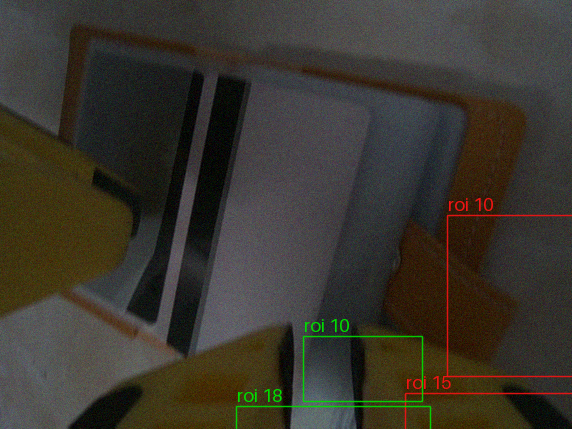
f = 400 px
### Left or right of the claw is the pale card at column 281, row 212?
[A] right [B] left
[B]

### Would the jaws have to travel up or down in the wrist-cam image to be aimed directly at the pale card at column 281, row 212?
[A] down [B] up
[B]

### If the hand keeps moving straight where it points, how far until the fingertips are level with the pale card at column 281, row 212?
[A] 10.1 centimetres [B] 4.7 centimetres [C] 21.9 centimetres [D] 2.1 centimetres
[D]

